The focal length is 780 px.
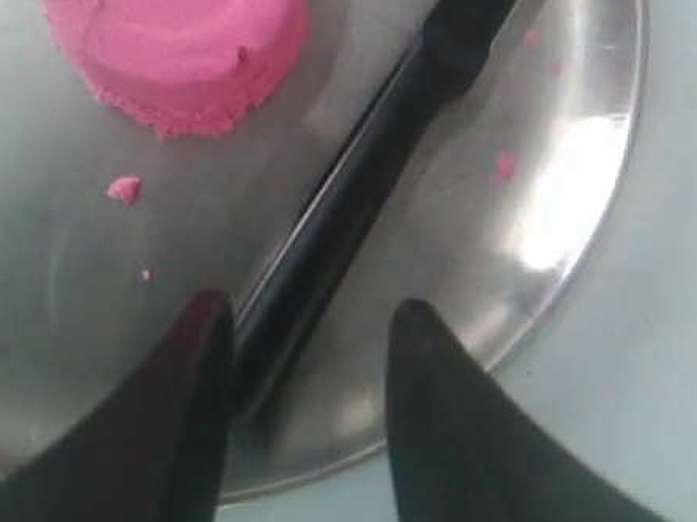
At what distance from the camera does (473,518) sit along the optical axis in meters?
0.092

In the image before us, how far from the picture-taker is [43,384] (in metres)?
0.211

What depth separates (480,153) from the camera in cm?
23.4

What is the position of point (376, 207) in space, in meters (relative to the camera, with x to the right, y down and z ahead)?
(0.008, -0.015, 0.215)

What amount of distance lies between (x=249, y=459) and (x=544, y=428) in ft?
0.474

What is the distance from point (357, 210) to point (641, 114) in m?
0.097

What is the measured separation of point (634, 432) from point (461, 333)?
162mm

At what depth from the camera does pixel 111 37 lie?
6.54 inches

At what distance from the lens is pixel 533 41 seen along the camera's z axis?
0.237 meters

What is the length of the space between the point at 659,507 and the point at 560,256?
170mm

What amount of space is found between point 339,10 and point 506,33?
2.07 inches

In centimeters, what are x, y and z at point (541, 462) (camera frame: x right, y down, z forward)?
(1.9, 2.0, 8.1)

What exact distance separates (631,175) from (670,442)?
81 mm

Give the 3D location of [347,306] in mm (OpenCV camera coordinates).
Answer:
(0, 13, 225)

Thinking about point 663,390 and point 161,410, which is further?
point 663,390

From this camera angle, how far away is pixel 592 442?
242mm

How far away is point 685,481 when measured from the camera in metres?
0.246

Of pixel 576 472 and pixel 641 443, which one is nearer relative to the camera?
pixel 576 472

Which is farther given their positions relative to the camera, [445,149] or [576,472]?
[445,149]

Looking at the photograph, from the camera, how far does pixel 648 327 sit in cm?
24.7

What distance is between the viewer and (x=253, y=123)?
0.726 ft
